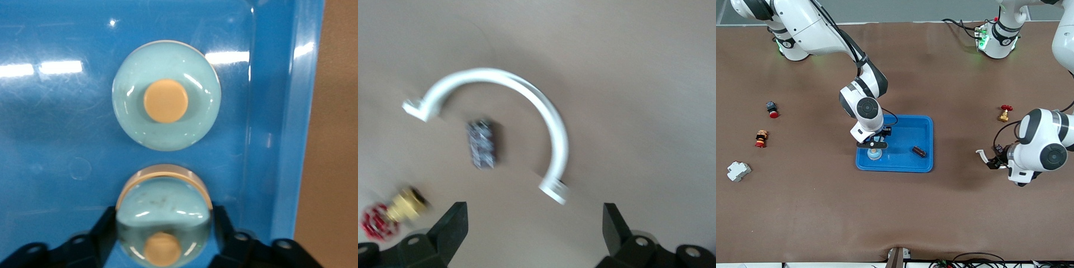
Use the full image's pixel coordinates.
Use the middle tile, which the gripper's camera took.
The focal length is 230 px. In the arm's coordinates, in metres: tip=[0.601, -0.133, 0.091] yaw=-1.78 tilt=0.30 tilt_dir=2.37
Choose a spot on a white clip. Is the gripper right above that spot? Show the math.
White clip: pixel (535, 102)
Spot straight below the gripper: (551, 163)
Error right in the image ~ -0.014 m
Error up in the image ~ 0.065 m
Image right, in the arm's axes = (cos(yaw), sin(yaw)) = (cos(-1.78), sin(-1.78)) = (-0.208, -0.978)
Image up, in the arm's axes = (-sin(yaw), cos(yaw)) = (0.978, -0.208)
Move = error right * image right + error up * image up = -0.014 * (-0.208, -0.978) + 0.065 * (0.978, -0.208) = (0.066, 0.000) m
Goal = tip + move = (0.601, -0.133) + (0.066, 0.000) = (0.667, -0.133) m
Distance to move = sqrt(0.066**2 + 0.000**2) = 0.066 m
Lined up (within 0.02 m)? 0.066 >= 0.02, so no
